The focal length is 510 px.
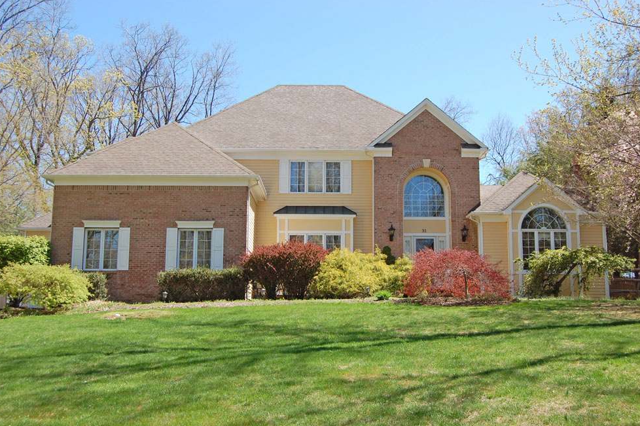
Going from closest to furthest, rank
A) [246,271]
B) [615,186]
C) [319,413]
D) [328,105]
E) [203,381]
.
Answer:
[319,413] → [203,381] → [615,186] → [246,271] → [328,105]

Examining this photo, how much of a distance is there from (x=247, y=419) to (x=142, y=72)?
3457 cm

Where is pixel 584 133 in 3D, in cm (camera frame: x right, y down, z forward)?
(543, -163, 1057)

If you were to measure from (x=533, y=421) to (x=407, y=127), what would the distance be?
16372mm

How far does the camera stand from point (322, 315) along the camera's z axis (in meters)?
10.8

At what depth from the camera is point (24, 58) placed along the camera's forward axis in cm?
2428

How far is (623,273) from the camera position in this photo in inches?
675

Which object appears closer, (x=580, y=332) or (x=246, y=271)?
(x=580, y=332)

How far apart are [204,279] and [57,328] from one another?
5.33 metres

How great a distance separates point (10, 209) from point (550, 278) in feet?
91.5

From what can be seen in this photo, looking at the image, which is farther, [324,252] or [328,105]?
[328,105]

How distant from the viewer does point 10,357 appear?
7.71 m

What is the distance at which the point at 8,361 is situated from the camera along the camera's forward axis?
24.6 ft

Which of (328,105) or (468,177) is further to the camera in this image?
(328,105)

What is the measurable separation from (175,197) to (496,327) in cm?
1180

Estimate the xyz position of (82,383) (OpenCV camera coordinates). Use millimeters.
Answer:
(-2906, 2084, 6284)

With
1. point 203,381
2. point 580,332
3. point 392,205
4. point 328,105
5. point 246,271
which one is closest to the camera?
point 203,381

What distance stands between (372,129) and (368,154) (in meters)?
2.01

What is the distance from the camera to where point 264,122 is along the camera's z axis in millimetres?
22197

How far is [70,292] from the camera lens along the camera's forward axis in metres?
13.3

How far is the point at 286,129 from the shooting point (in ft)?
70.9

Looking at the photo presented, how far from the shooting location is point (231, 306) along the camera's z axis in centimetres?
1295

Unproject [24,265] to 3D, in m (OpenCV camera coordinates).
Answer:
(-7.98, 1.41, 13.86)
